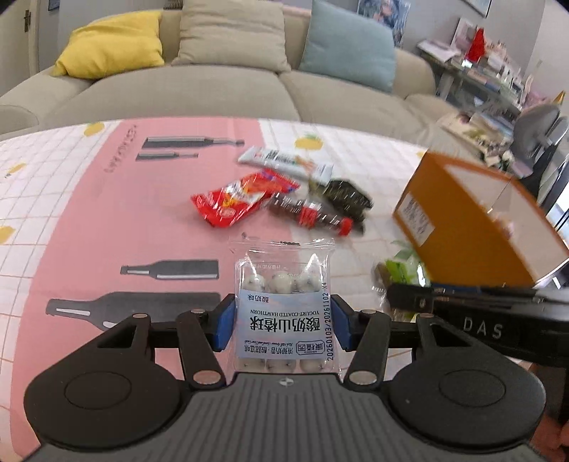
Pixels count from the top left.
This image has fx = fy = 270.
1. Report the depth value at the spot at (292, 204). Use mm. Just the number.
301
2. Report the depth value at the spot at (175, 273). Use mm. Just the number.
233
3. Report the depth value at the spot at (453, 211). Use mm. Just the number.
258
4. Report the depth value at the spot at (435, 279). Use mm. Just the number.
291
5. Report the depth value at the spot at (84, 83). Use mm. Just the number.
601
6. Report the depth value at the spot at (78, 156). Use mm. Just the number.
327
